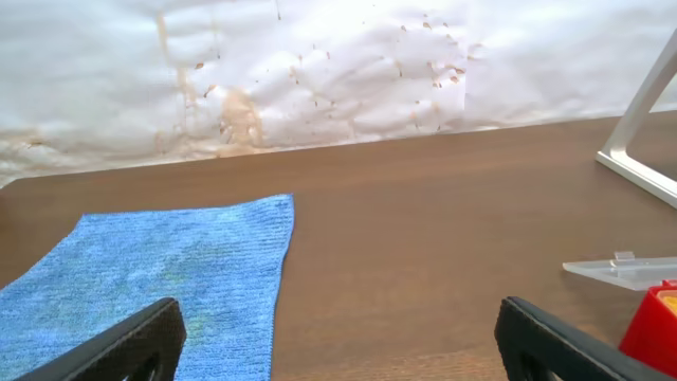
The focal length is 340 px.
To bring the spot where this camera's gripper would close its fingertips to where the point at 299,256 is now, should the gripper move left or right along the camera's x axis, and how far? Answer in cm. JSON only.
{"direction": "left", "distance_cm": 3.4}

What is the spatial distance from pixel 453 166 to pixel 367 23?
0.256 m

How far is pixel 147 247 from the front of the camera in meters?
0.398

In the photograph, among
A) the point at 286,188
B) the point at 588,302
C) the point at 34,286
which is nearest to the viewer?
the point at 588,302

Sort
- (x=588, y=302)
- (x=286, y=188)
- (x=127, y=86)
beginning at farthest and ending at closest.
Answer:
(x=127, y=86)
(x=286, y=188)
(x=588, y=302)

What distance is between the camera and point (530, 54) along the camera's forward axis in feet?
1.847

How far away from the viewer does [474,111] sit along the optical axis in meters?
0.600

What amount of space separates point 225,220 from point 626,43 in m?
0.696

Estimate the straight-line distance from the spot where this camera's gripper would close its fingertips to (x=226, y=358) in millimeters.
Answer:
212

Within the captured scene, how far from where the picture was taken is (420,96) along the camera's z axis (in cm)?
58.4

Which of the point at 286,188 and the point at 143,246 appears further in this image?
the point at 286,188

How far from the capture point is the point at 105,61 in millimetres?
537

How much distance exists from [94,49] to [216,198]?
312mm

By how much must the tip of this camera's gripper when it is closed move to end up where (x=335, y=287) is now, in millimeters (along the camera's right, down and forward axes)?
(4, 55, 229)

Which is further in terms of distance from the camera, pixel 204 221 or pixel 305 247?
pixel 204 221

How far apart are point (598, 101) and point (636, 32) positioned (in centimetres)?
11.3

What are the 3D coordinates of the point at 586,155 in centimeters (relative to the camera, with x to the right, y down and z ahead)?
(37.7, -5.4, 50.1)

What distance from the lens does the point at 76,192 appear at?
21.47 inches

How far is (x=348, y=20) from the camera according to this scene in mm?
526

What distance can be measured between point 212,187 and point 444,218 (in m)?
0.336

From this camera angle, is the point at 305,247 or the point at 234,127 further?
the point at 234,127

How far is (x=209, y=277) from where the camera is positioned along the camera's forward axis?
0.345 metres

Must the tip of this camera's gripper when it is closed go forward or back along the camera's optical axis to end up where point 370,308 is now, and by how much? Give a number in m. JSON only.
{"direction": "forward", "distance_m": 0.204}

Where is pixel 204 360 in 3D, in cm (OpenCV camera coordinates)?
(-9.9, 13.2, 26.7)

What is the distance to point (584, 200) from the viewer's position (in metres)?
0.407

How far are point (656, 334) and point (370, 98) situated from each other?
18.20 inches

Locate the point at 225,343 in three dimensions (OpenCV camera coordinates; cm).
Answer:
(-8.6, 12.4, 27.9)
